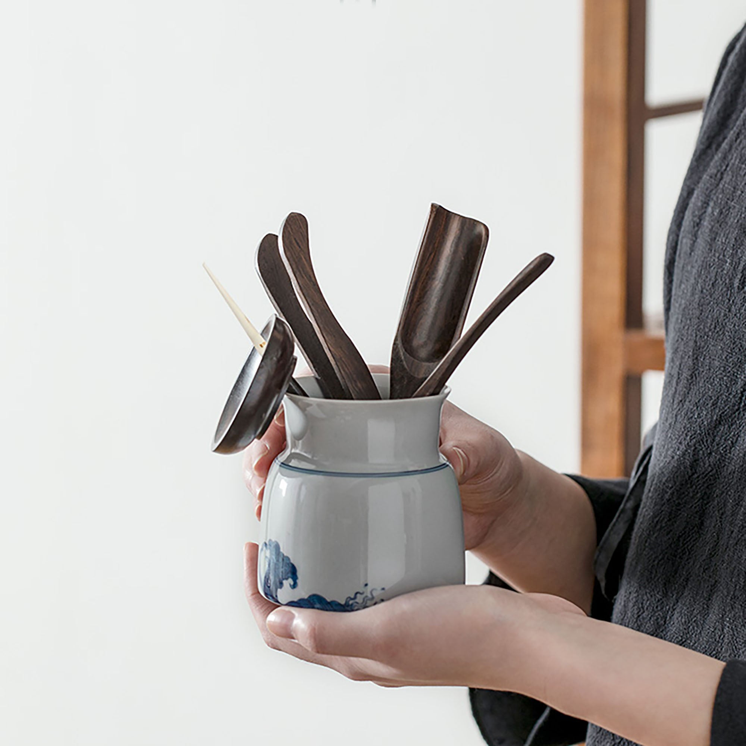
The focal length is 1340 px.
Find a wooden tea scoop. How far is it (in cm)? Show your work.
Location: (436, 297)
Endpoints: (400, 398), (461, 216)
Span in the image = √((461 − 400)² + (398 − 216)²) = 192 px
Actual span ≈ 9.6 cm
Distance from the camera = focal length × actual span ÷ span in the image = 1340 × 9.6 ÷ 192 = 67.0 cm
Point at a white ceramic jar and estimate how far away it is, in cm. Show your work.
Location: (359, 503)
Endpoints: (325, 608), (385, 376)
Span in the image = √((385 − 325)² + (608 − 376)²) = 240 px
Actual span ≈ 11.1 cm
Distance from the camera = focal length × actual span ÷ span in the image = 1340 × 11.1 ÷ 240 = 62.0 cm
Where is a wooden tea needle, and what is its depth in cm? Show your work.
Location: (248, 327)
Endpoints: (202, 263), (299, 394)
Span in the image = √((299 − 202)² + (394 − 263)²) = 163 px
Actual span ≈ 7.6 cm
Distance from the camera = focal length × actual span ÷ span in the image = 1340 × 7.6 ÷ 163 = 62.5 cm
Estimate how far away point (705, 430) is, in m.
0.742
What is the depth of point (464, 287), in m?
0.670
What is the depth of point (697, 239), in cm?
77.6
